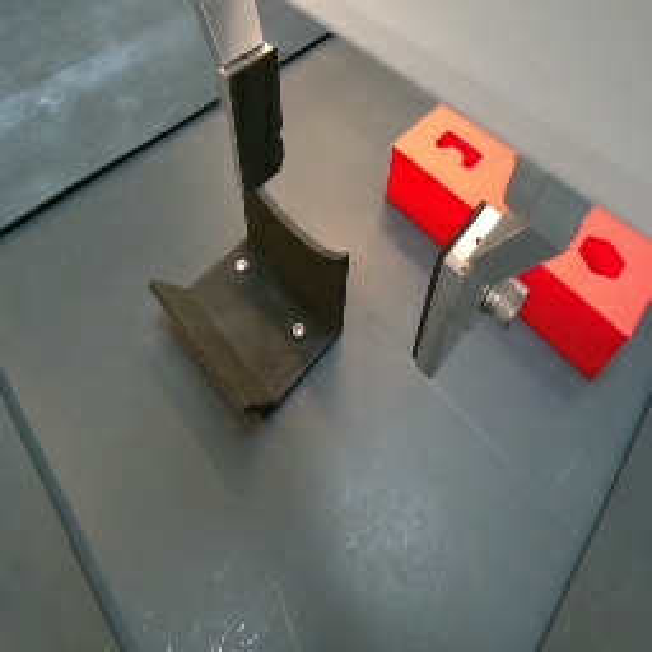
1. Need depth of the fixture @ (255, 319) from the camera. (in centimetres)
approx. 34.0 centimetres
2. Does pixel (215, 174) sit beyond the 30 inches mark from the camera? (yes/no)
no
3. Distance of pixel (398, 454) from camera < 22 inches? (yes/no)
yes
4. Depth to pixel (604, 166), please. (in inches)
approx. 2.4 inches
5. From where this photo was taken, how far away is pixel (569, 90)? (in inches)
approx. 2.4 inches
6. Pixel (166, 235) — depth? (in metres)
approx. 0.392 metres
